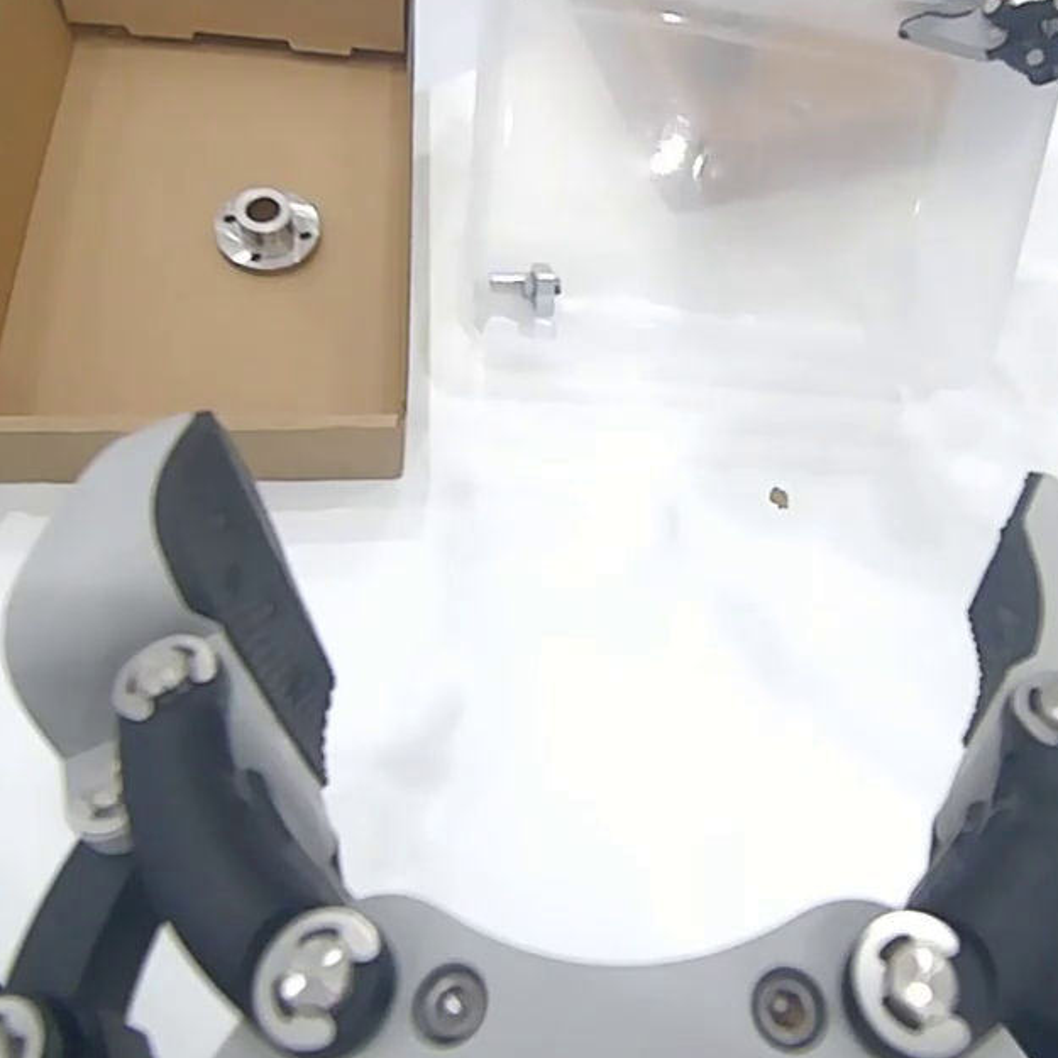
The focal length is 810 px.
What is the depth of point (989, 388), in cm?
55.0
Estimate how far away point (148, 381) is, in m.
0.418
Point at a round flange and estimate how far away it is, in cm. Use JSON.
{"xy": [268, 231], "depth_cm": 44.5}
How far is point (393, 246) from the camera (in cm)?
48.1
